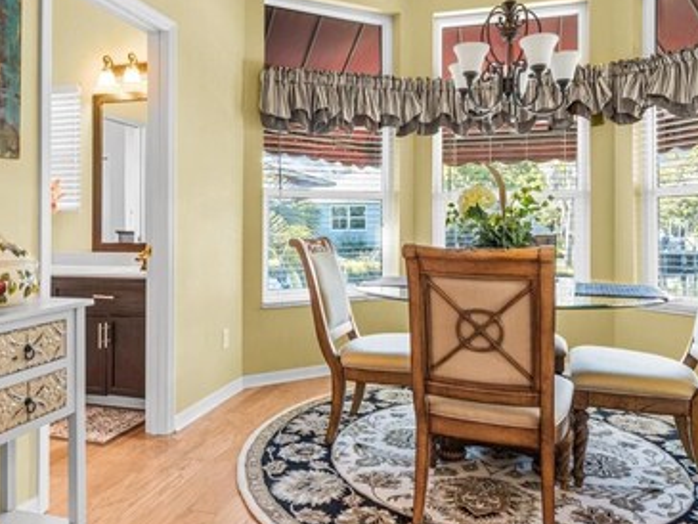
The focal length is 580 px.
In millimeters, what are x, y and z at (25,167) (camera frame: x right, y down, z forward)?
(-1222, -359, 2123)

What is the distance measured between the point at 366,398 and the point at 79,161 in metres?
2.49

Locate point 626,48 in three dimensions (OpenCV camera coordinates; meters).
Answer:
(1.93, -1.50, 4.08)

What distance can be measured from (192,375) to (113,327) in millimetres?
563

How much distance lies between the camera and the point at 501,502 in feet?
7.88

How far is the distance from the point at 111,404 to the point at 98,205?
1.33 meters

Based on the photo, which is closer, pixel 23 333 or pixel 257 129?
pixel 23 333

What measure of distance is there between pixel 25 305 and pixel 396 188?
3.14 m

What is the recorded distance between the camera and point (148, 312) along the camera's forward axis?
312 centimetres

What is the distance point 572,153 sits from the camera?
4.37 meters

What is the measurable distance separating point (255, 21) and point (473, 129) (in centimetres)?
178

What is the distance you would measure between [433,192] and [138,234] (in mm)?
2214

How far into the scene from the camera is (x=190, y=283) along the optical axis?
10.9 feet

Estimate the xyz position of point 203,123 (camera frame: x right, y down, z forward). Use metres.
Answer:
(-0.88, -0.84, 3.43)

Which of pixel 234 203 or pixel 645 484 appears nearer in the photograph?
pixel 645 484

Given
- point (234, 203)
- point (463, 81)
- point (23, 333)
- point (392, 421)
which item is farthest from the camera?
point (234, 203)

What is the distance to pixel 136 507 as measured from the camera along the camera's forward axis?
2329 mm

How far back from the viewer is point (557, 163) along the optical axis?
4397 mm

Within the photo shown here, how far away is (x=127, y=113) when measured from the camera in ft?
12.9

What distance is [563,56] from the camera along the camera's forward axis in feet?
8.62

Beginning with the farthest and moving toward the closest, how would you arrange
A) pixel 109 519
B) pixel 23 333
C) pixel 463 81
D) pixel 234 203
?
pixel 234 203, pixel 463 81, pixel 109 519, pixel 23 333

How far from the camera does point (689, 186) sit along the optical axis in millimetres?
3899

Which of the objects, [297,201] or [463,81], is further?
[297,201]
